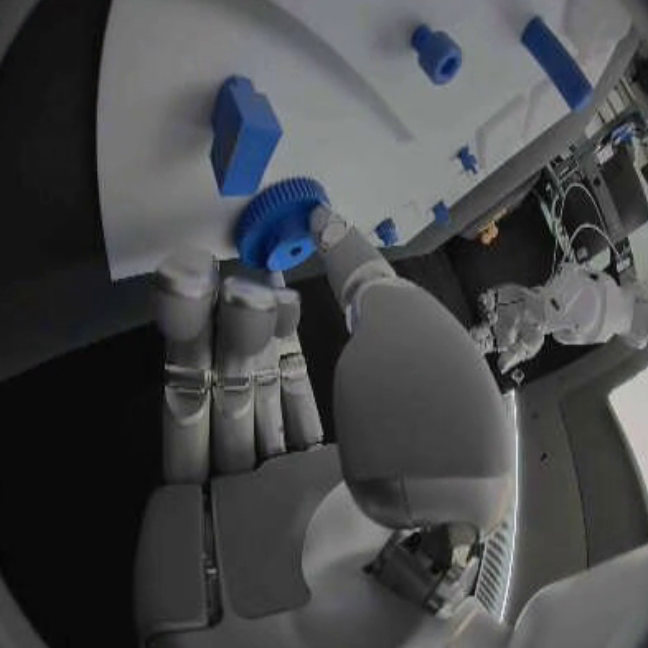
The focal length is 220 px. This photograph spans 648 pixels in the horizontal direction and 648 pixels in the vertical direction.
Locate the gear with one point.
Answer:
(277,228)

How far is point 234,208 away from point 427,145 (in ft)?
0.444

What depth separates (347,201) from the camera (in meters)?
0.153

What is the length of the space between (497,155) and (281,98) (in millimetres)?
268

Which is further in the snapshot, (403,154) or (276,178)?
(403,154)

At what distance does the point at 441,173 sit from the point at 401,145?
92mm

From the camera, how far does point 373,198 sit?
166 millimetres

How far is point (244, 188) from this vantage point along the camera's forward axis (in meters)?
0.060

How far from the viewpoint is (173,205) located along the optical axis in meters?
0.077

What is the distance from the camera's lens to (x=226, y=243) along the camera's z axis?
12.1 cm

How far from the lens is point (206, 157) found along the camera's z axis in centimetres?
6.9

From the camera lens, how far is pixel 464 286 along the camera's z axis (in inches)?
100.72

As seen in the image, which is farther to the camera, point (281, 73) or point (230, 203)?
point (230, 203)

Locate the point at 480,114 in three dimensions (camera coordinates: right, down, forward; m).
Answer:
(0.118, -0.125, 0.113)

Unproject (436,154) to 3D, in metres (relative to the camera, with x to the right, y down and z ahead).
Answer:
(0.089, -0.108, 0.144)

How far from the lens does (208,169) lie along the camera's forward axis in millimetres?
74

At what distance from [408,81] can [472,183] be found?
0.266m

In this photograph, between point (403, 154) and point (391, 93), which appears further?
point (403, 154)
